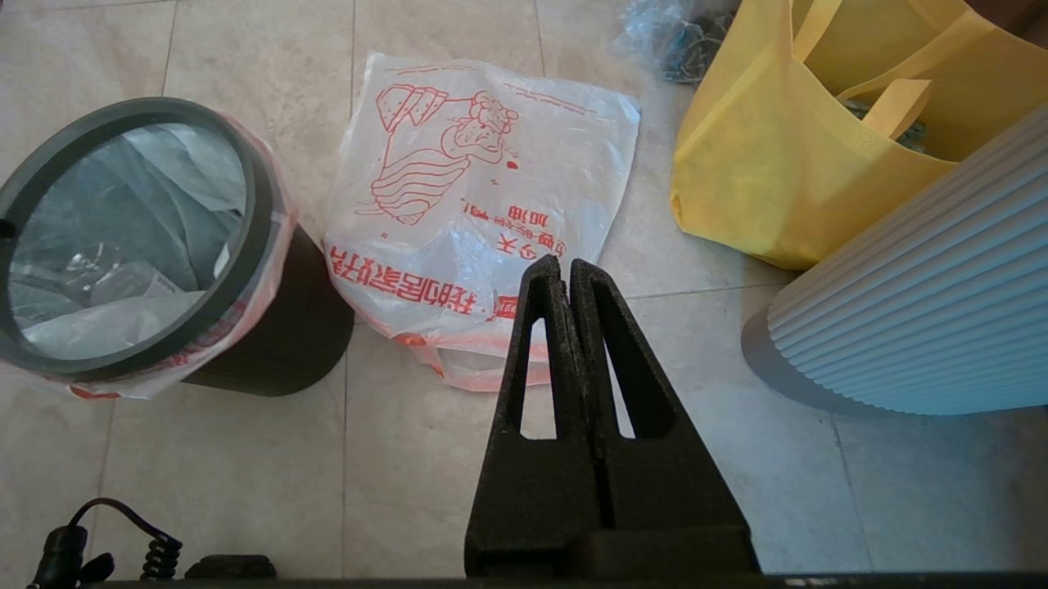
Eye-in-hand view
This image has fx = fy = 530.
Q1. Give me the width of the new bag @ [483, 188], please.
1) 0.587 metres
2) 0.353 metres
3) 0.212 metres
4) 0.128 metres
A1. 2)

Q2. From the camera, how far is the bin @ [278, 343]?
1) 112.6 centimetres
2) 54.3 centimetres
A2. 2)

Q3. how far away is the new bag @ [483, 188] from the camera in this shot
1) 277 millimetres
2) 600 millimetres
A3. 2)

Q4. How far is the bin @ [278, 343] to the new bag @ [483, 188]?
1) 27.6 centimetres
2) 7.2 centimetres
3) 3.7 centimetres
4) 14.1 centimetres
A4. 1)

